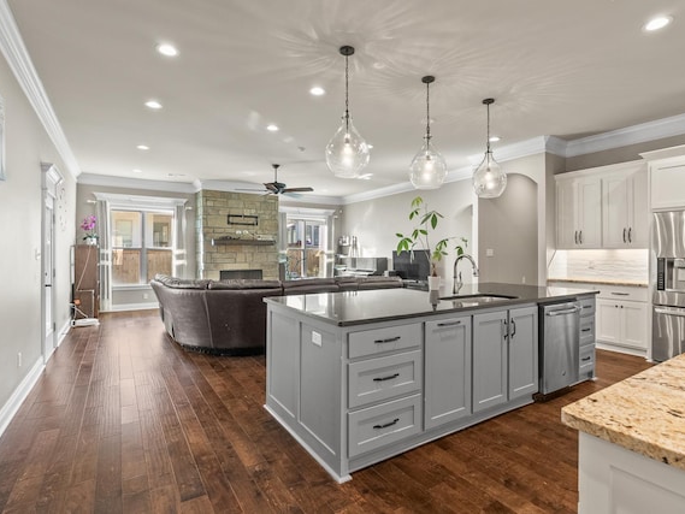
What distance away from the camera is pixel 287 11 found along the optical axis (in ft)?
8.35

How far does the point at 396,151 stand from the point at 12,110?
4.60m

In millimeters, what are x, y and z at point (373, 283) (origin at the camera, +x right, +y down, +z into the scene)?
(449, 377, 5324)

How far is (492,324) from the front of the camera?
2.79m

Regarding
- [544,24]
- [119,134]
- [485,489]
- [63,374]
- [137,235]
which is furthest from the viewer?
[137,235]

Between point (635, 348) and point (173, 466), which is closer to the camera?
point (173, 466)

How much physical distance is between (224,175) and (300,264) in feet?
12.3

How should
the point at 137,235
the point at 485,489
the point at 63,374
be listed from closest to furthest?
the point at 485,489 → the point at 63,374 → the point at 137,235

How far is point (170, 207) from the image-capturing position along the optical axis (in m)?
8.84

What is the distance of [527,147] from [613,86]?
5.98 ft

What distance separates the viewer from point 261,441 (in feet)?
8.49

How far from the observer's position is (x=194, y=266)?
9028 millimetres

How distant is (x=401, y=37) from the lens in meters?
2.83

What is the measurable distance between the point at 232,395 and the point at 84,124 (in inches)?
157

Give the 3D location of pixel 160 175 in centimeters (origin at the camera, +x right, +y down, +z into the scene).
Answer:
(-379, -171, 797)

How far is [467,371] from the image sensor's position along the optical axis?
2649 mm

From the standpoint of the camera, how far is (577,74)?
132 inches

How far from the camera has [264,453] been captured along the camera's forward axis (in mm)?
2433

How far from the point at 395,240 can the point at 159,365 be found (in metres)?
6.10

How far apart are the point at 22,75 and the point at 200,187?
5350mm

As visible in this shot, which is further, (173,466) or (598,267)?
(598,267)

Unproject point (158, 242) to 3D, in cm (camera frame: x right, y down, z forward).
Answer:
(-428, -33, 888)

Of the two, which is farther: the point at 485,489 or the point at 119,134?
the point at 119,134
